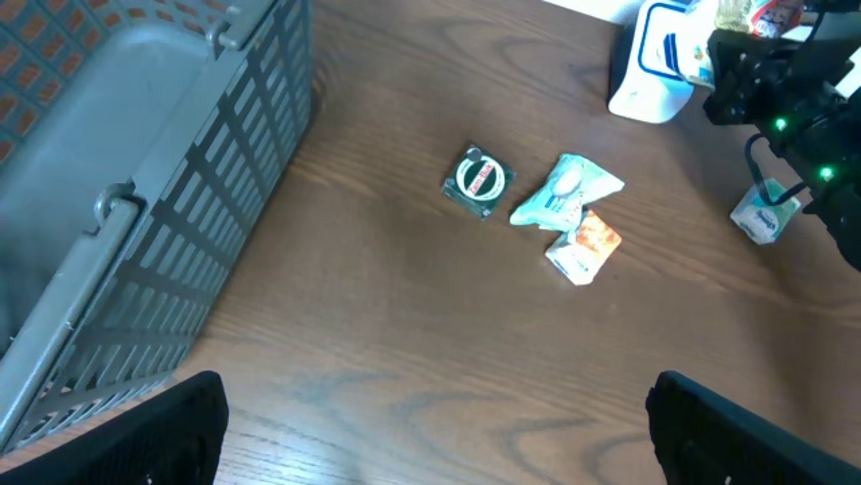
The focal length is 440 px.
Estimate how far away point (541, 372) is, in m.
0.475
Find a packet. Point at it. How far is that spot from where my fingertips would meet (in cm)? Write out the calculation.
Where the fingertips would meet: at (429, 398), depth: about 9.5 cm
Packet: at (581, 182), depth: about 49.5 cm
Ahead = object depth - fingertip depth = 49.5 - 9.5 = 40.0 cm
Right of the fingertips: about 16.9 cm
Down from the fingertips: about -10.3 cm
Total distance = sqrt(ahead^2 + right^2 + down^2) = sqrt(40.0^2 + 16.9^2 + (-10.3)^2) = 44.6 cm
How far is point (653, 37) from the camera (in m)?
0.512
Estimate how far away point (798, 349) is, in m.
0.523
